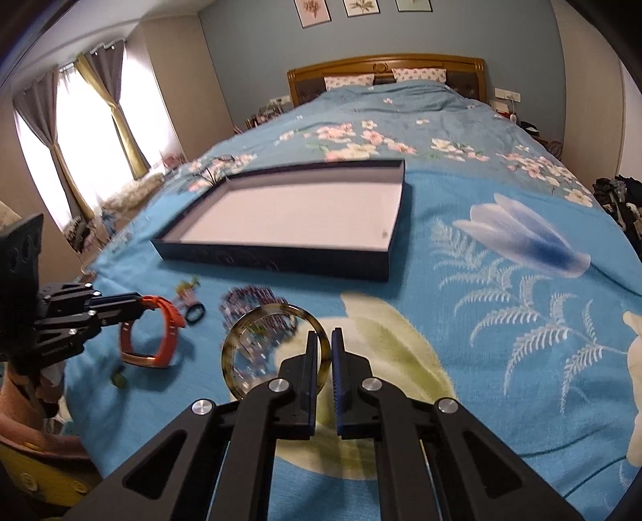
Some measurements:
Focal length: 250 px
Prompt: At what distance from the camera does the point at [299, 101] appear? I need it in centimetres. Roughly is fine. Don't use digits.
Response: one hundred ninety-five centimetres

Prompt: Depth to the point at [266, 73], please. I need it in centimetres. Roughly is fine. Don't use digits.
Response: one hundred eighty-five centimetres

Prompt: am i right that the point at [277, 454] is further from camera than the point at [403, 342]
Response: nope

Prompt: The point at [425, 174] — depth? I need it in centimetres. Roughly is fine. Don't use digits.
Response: twenty-eight centimetres

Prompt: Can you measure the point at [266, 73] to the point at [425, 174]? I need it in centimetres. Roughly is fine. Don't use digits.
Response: two hundred sixty-three centimetres

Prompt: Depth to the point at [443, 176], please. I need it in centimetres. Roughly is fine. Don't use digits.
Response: twenty-seven centimetres

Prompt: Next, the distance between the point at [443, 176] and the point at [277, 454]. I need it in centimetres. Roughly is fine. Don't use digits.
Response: thirty-three centimetres

